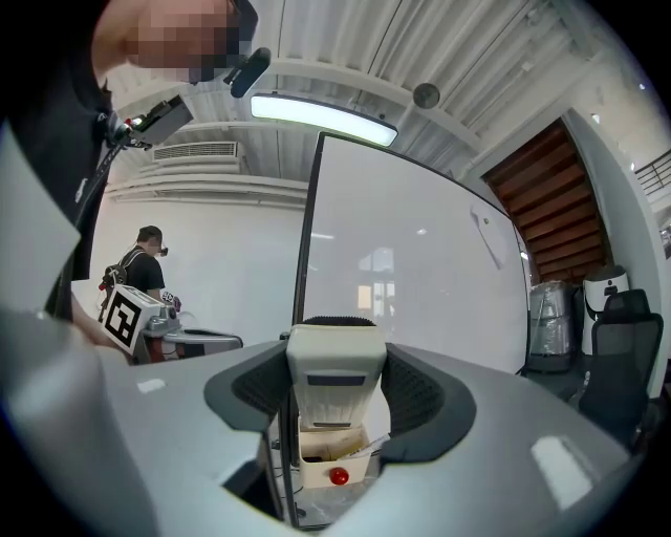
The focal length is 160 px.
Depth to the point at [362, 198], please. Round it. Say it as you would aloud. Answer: thirty-nine centimetres
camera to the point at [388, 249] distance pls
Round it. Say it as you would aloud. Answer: thirty-seven centimetres
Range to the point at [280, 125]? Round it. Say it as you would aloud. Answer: one hundred ten centimetres
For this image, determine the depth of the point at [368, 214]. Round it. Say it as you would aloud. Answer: thirty-eight centimetres
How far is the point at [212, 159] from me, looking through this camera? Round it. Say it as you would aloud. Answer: one hundred thirty-seven centimetres
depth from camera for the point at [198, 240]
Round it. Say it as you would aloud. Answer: one hundred seventy-nine centimetres
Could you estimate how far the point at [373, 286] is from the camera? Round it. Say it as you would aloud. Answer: thirty-four centimetres
